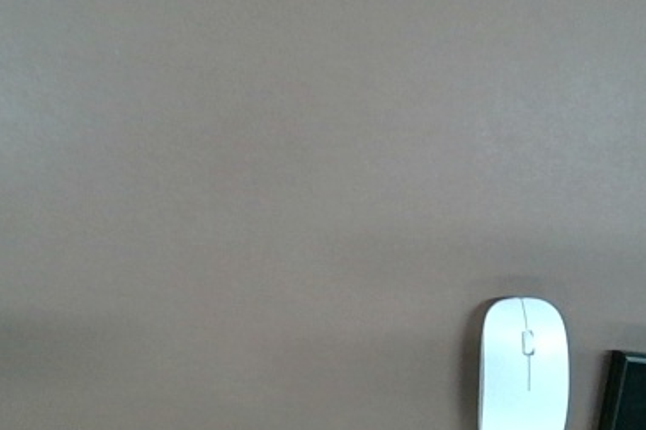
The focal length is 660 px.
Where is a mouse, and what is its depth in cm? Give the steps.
Position in the image: (524, 379)
Edge pixels: (477, 379), (567, 382)
Span in pixels = sqrt((567 - 477)^2 + (382 - 379)^2) = 90 px
Physical span ≈ 5.9 cm
Distance = focal length * physical span / span in pixels = 660 * 5.9 / 90 = 43.3 cm
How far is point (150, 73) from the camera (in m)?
0.40
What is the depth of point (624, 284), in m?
0.45
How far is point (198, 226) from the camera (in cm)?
40.8
